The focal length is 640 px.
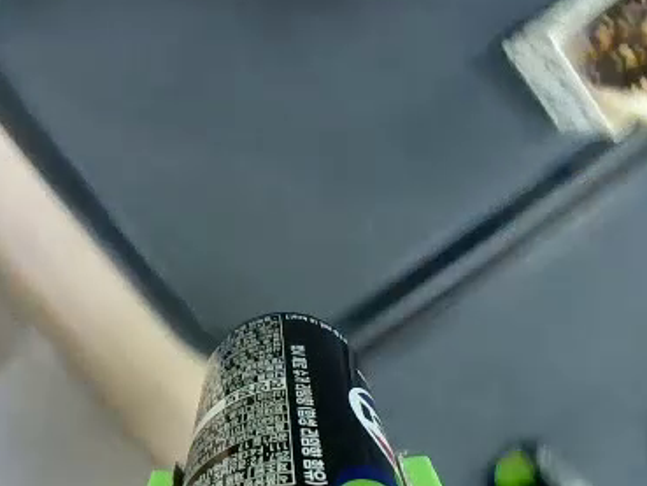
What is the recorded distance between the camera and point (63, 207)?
28.9 centimetres

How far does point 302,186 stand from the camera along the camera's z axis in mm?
299

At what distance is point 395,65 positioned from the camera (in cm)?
29.1

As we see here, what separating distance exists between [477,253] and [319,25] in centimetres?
13.6

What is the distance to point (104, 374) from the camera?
1.015ft

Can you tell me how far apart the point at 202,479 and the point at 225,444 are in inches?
0.42

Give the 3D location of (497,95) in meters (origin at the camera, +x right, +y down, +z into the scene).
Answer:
(0.086, -0.073, 0.300)

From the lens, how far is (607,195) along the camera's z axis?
319 millimetres

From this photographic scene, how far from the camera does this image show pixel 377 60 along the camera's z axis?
0.950ft

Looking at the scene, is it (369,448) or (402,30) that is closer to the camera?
(369,448)

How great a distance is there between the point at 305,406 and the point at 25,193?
8.42 inches

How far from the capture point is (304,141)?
0.294 metres

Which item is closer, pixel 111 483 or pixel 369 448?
pixel 369 448

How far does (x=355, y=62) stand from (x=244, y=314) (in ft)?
0.436

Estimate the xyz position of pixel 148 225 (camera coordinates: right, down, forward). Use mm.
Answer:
(-83, -9, 294)

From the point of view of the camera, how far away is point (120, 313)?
0.304m

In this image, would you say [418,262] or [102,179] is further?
[418,262]

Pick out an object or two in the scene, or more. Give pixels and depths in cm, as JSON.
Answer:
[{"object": "drink can", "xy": [272, 421], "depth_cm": 12.9}]
